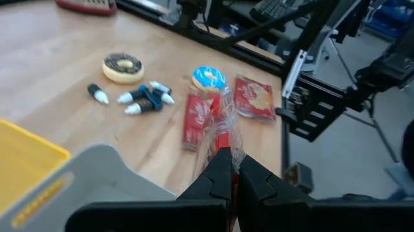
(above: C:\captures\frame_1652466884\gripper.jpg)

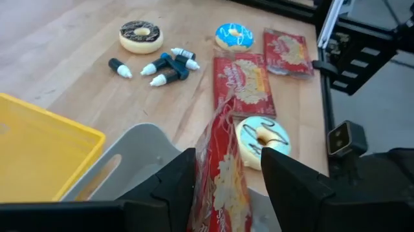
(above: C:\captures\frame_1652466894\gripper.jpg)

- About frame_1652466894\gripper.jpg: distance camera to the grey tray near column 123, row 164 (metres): 0.226
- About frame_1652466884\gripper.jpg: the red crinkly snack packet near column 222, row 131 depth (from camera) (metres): 0.116
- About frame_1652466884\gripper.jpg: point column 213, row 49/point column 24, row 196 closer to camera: point column 24, row 196
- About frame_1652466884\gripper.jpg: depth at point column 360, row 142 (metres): 2.207
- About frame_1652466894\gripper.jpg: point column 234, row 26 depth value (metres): 0.452
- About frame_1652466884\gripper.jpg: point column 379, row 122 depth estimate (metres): 2.670
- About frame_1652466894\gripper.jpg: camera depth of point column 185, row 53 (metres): 0.391
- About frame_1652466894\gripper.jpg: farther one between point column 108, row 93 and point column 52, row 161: point column 108, row 93
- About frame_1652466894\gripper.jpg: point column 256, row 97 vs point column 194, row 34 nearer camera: point column 256, row 97
